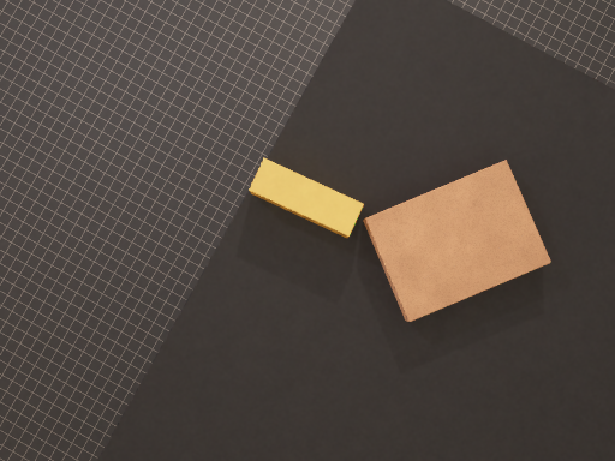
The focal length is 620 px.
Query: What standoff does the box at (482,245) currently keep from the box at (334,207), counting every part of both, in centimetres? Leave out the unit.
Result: 0.8
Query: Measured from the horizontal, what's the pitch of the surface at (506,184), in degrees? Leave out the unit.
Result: 0
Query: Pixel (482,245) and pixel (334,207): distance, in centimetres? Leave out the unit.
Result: 17.9
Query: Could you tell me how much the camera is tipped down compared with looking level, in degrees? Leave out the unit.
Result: 86
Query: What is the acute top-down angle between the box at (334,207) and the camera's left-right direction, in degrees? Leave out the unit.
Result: 25
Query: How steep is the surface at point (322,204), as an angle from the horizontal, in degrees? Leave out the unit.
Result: 0
